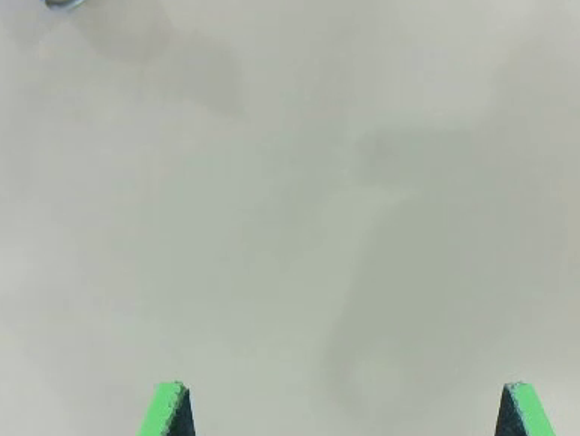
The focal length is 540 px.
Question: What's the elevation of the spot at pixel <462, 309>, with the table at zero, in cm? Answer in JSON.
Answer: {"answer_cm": 0}

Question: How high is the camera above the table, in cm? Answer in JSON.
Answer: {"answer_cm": 34}

